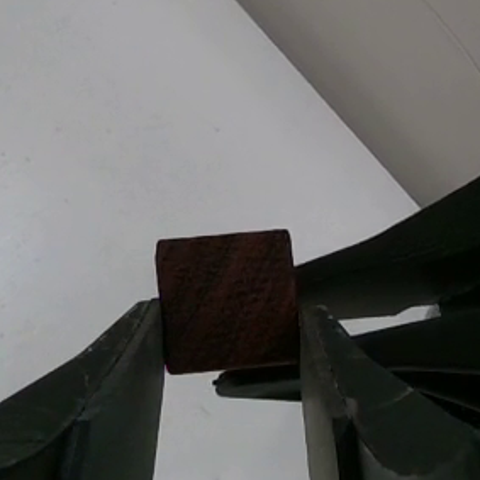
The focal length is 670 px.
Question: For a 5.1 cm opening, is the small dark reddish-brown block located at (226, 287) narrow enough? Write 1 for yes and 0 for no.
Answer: 1

